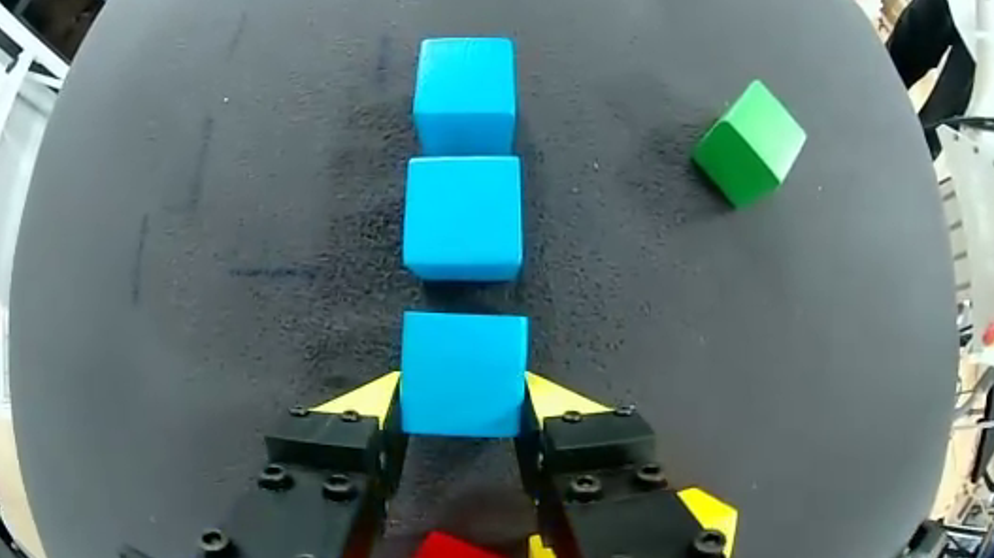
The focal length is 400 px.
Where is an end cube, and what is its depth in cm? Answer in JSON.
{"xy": [464, 374], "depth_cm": 8.8}
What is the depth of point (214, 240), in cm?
13.7
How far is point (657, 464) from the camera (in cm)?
6.2
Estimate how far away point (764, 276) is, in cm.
11.9
